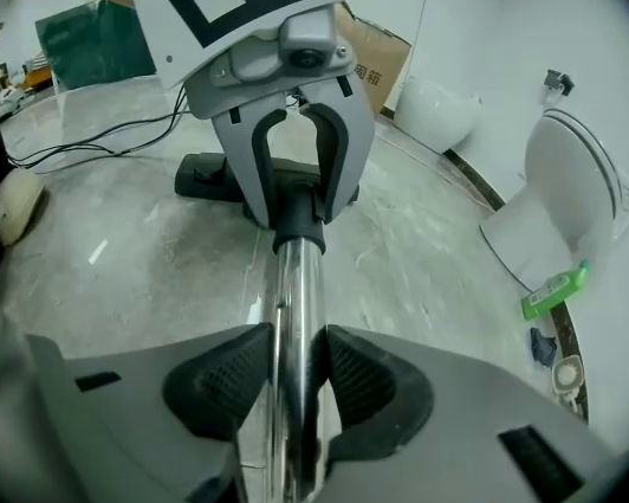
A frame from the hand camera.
Prompt: What's the z-distance of the spot at pixel (253, 310) from the camera in mm? Reply in plain English.
Response: The z-distance from the camera to the spot at pixel (253, 310) is 147mm.

Prompt: Of the two, the spot at pixel (186, 322) and the spot at pixel (434, 160), which one is farther back? Reply in plain English.
Response: Measured from the camera, the farther of the spot at pixel (186, 322) and the spot at pixel (434, 160) is the spot at pixel (434, 160).

Prompt: how far is it the spot at pixel (302, 143) to the spot at pixel (451, 165)
[mm] Reply in plain English.
Response: Taking depth into account, the spot at pixel (302, 143) and the spot at pixel (451, 165) are 1534mm apart.

Prompt: How far is the spot at pixel (253, 310) from the spot at pixel (355, 233) in mm? Reply in plain English.
Response: Between the spot at pixel (253, 310) and the spot at pixel (355, 233), the distance is 170mm.

Prompt: How far into the scene is the spot at pixel (355, 233), counting from the camera in mm? Reply in plain English.
Response: In this image, the depth of the spot at pixel (355, 233) is roughly 252mm.

